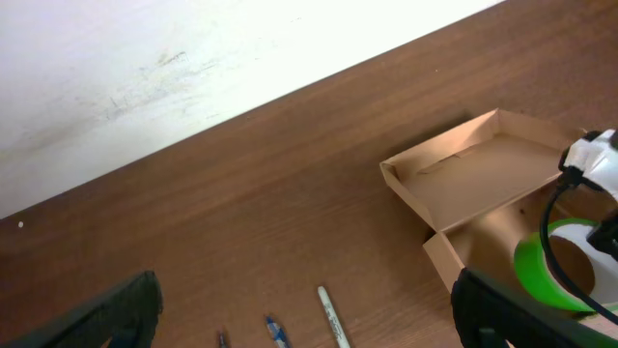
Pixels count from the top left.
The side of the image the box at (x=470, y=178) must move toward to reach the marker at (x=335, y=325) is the left.
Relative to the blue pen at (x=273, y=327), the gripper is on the right.
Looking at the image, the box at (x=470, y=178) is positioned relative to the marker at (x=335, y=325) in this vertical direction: up.
